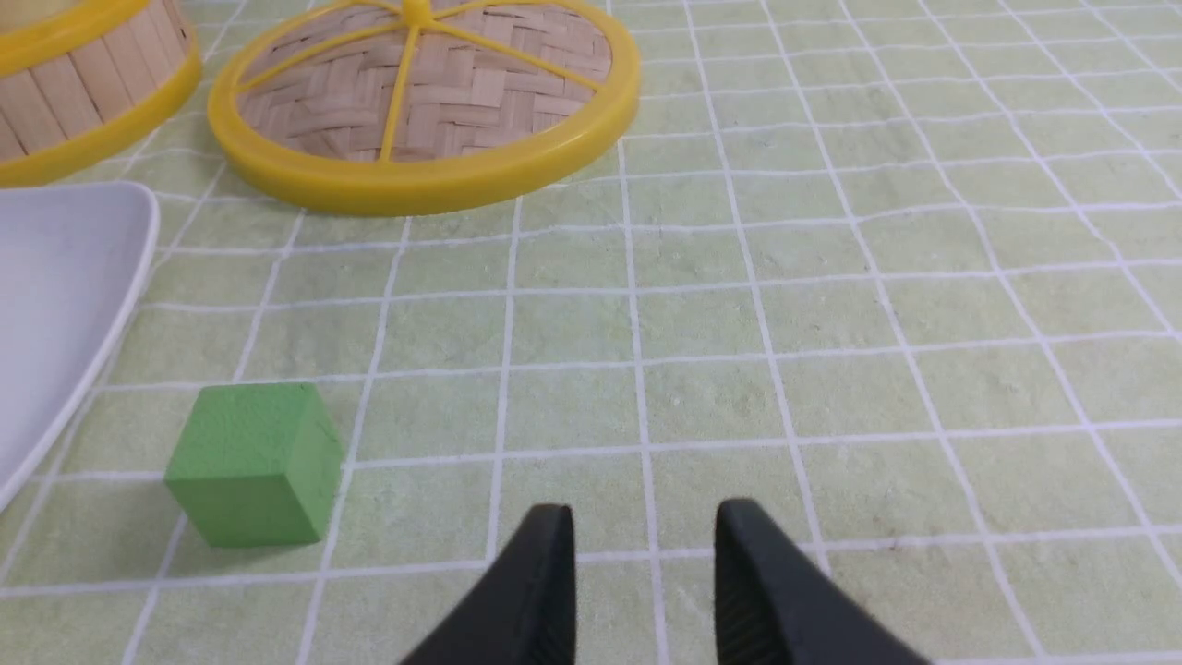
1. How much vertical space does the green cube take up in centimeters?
It's 3.5 cm tall.
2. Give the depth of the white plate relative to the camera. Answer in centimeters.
Roughly 34.1 cm from the viewpoint.
